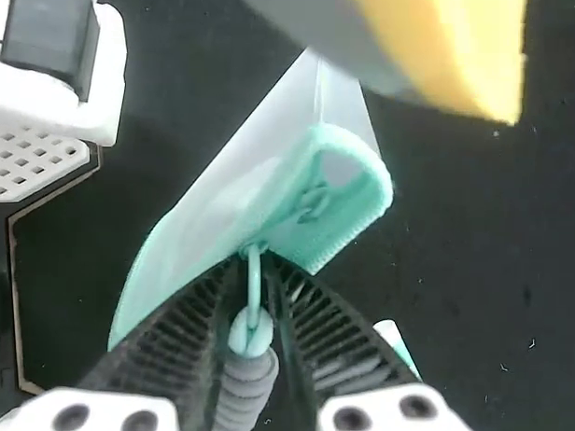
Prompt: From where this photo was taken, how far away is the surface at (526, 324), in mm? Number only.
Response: 334

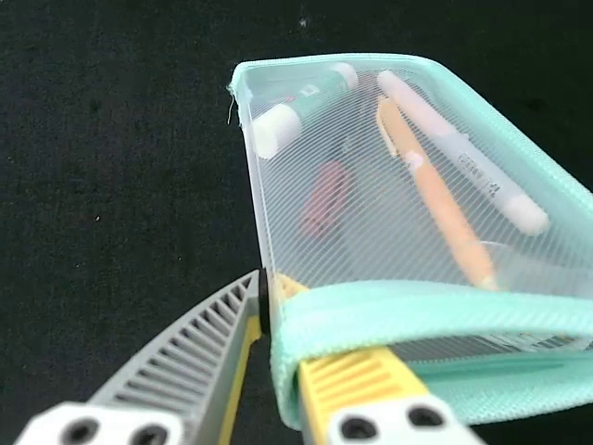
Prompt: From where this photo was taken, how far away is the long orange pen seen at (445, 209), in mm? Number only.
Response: 201

